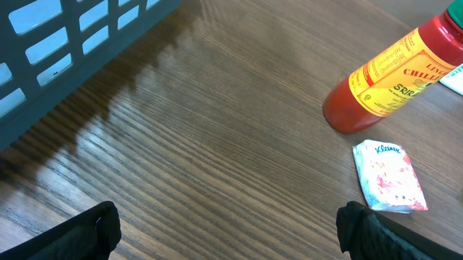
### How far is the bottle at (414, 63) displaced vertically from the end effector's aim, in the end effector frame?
up by 3.6 cm

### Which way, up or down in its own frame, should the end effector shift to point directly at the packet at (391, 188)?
down

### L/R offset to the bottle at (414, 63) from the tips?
right by 15.5 cm

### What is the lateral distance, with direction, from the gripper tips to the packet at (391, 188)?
right by 16.1 cm

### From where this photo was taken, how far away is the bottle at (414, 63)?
19.7 cm

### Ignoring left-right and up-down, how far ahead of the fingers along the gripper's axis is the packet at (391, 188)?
11.5 cm

